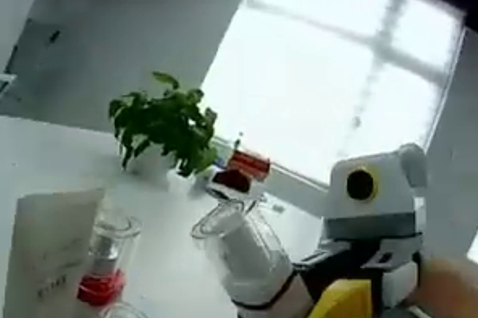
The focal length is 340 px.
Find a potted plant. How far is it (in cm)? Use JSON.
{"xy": [165, 133], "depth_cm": 100.6}
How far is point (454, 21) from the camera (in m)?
2.070
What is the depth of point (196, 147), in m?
1.054
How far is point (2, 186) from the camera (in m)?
0.532
